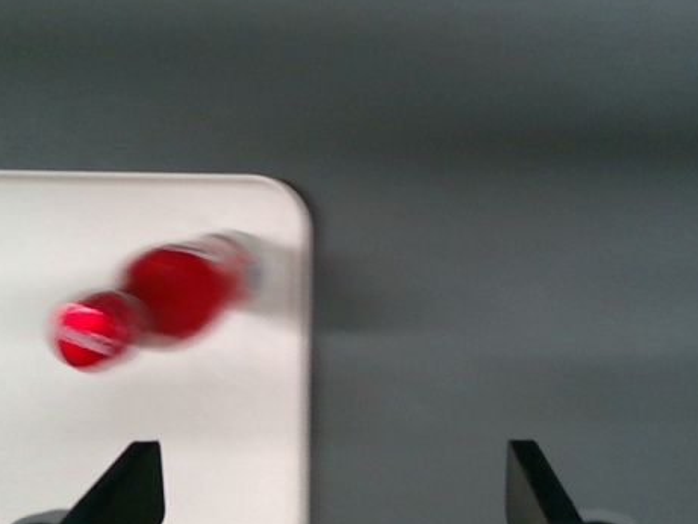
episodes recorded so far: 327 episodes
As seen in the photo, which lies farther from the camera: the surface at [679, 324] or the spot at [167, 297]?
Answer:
The surface at [679, 324] is the farther one.
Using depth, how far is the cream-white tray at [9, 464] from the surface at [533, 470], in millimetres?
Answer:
Somewhere around 419 millimeters.
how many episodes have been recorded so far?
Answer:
327 episodes
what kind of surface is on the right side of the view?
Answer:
it's a plain dark grey surface.
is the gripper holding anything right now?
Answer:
no, nothing
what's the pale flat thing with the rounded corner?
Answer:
it looks like a white tray or board.
